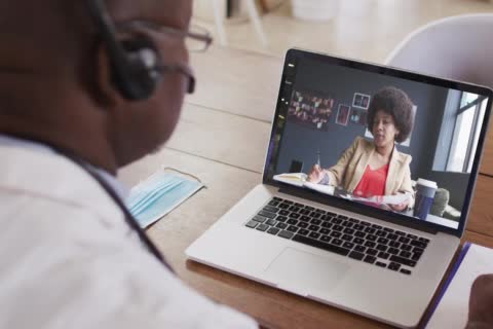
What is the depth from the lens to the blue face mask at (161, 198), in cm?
117.3
